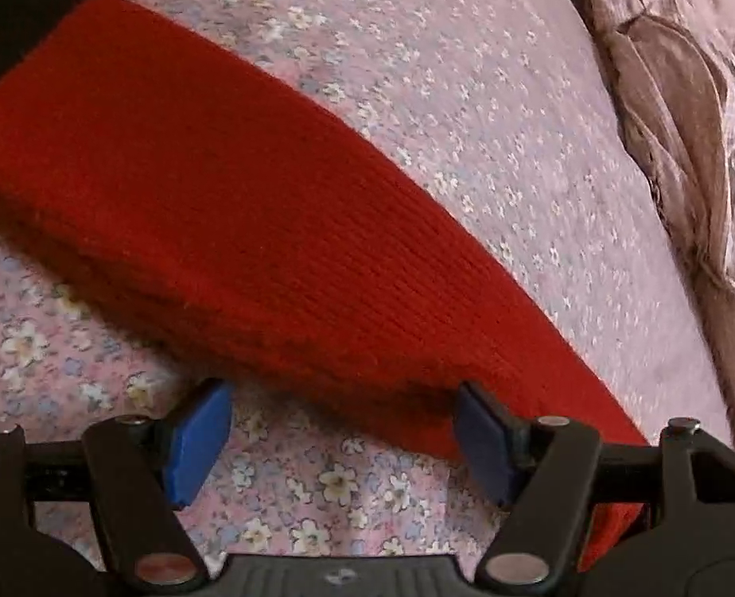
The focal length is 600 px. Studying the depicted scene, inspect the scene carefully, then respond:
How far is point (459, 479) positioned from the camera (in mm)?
210

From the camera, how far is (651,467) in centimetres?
9.2

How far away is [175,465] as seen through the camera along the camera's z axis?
9.9 centimetres

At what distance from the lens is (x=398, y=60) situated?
26.9 centimetres

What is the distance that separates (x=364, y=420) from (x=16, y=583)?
0.401ft

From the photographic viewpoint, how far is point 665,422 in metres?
0.44

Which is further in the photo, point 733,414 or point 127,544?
point 733,414

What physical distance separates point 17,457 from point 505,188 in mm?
283

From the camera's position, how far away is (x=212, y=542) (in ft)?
0.45

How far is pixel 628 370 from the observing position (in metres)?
0.39

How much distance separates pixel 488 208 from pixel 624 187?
0.32 meters

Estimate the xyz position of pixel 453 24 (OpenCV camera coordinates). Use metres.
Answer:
(0.054, -0.168, 0.337)

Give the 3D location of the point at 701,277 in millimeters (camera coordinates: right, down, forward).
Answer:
(407, -19, 643)

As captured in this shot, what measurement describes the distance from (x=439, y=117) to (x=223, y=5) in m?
0.12

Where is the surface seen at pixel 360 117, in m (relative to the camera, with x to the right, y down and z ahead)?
(-0.002, -0.071, 0.227)

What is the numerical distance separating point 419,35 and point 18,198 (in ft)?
0.77

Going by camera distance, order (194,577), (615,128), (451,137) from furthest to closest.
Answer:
(615,128)
(451,137)
(194,577)

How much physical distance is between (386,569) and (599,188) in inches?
18.04

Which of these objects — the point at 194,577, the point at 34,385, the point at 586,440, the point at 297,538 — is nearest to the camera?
the point at 194,577

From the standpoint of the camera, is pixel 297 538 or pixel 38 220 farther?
pixel 297 538

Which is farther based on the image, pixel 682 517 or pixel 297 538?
pixel 297 538

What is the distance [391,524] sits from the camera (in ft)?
0.58

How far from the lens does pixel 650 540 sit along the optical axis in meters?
0.06
